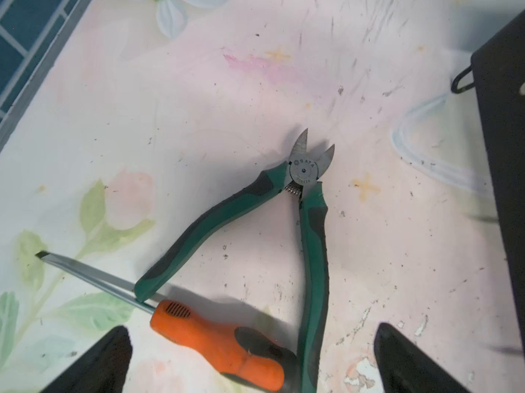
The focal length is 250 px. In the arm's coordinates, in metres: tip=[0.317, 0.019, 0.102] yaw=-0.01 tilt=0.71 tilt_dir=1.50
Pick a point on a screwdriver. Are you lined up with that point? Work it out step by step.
Screwdriver: at (238, 350)
Spot straight below the gripper: (239, 297)
Error right in the image ≈ -0.002 m
Error up in the image ≈ -0.025 m
Image right, in the arm's axes = (cos(yaw), sin(yaw)) = (cos(-0.01), sin(-0.01)) = (1.000, -0.010)
Image up, in the arm's axes = (-sin(yaw), cos(yaw)) = (0.010, 1.000)
Move = error right · image right + error up · image up = -0.002 · (1.000, -0.010) + (-0.025) · (0.010, 1.000) = (-0.002, -0.025) m
Goal = tip + move = (0.317, 0.019) + (-0.002, -0.025) = (0.315, -0.006) m
Length of the move = √((-0.002)² + (-0.025)²) = 0.025 m
Lined up (within 0.02 m)? 0.025 ≥ 0.02, so no
